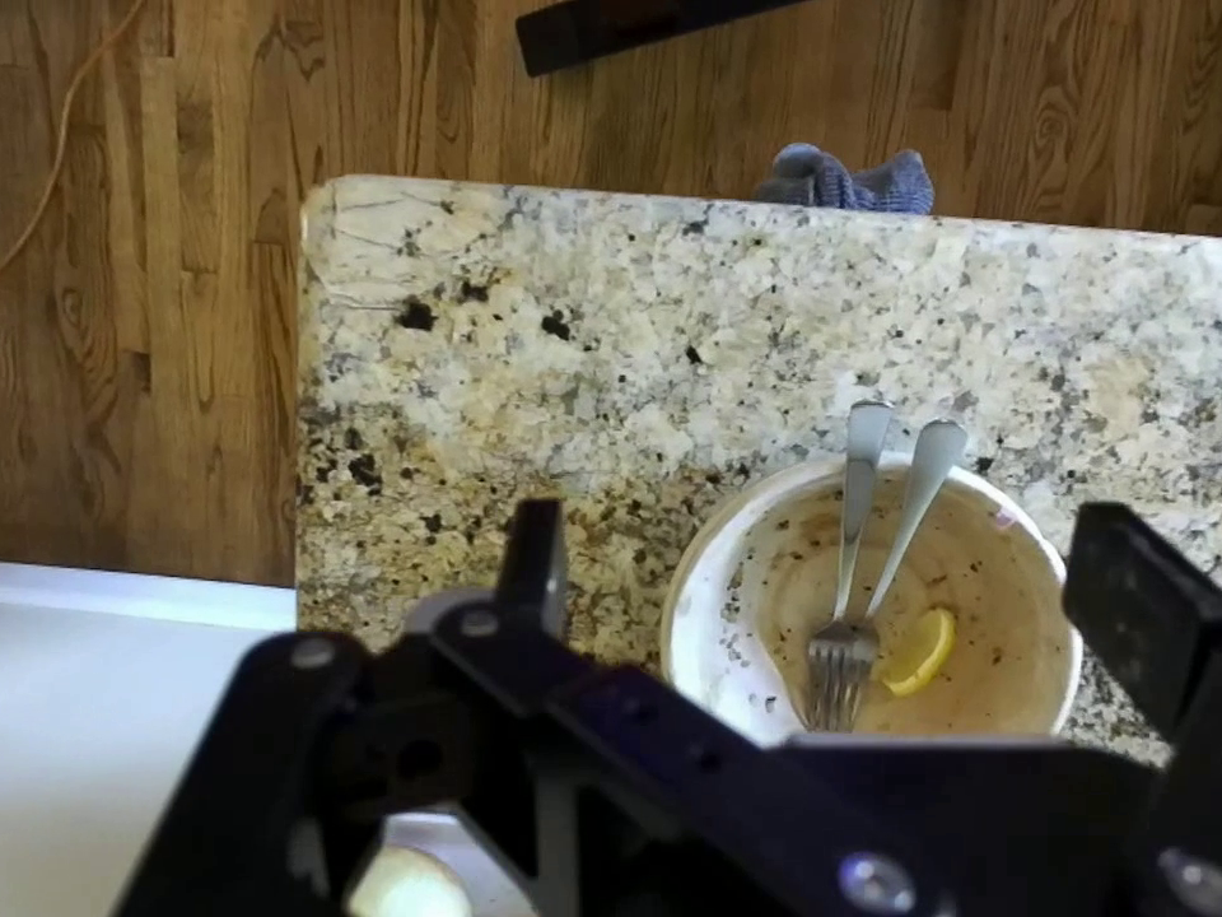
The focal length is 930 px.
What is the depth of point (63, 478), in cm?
158.6
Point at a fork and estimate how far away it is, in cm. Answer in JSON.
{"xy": [840, 651], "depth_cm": 52.4}
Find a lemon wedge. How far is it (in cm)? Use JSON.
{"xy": [914, 660], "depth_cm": 52.3}
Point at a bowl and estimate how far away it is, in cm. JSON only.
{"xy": [982, 568], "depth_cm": 50.3}
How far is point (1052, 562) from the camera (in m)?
0.450
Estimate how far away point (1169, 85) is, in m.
1.289
